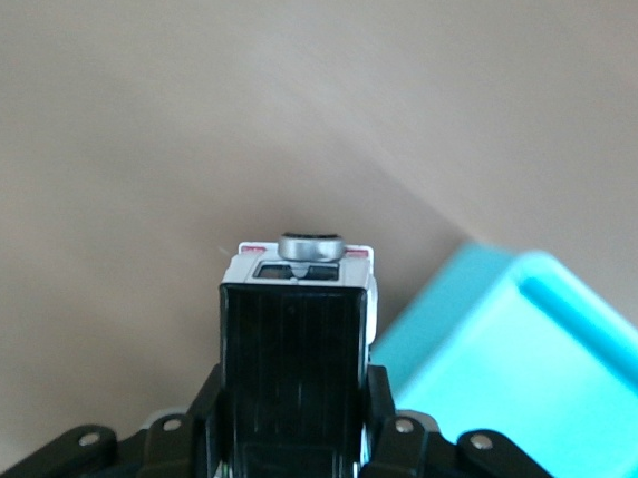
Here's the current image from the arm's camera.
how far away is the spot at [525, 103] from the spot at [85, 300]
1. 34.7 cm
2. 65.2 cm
1
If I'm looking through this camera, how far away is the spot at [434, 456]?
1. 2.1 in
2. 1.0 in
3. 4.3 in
3
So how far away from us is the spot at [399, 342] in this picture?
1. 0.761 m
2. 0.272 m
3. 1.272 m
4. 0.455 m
2
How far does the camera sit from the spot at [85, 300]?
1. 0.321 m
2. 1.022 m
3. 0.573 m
1
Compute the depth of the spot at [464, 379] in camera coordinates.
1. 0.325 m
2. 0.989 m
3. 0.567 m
1
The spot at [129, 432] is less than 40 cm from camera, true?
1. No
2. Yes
2
